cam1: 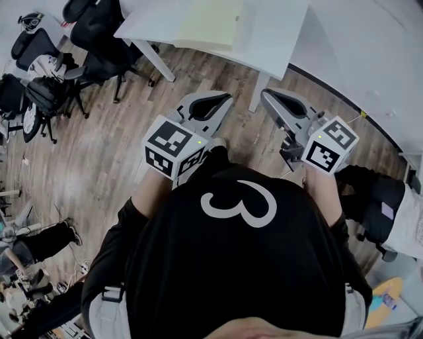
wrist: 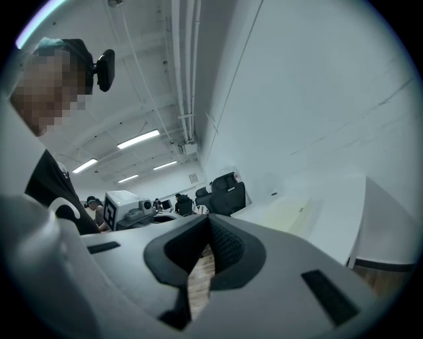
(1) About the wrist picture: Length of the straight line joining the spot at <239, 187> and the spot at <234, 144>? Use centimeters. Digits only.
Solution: 82
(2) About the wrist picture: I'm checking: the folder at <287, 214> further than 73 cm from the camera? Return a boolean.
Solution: false
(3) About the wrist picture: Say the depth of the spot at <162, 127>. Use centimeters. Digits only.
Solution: 339
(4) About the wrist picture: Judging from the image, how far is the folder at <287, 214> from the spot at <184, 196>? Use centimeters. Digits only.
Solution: 256
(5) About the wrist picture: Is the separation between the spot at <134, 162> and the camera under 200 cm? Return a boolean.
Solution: false
